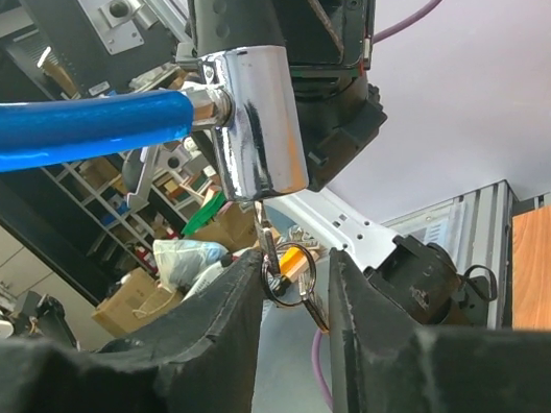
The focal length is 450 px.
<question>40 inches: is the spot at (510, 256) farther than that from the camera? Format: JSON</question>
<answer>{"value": false}</answer>
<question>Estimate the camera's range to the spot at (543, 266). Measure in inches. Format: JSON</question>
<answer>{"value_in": 19.9}</answer>
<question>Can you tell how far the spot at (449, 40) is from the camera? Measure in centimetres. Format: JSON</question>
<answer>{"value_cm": 59.1}</answer>
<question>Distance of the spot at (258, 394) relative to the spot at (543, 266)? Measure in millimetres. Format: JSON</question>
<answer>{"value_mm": 450}</answer>
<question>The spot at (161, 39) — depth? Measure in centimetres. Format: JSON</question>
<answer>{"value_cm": 84.4}</answer>
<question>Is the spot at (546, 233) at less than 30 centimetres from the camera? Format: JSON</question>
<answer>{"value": false}</answer>
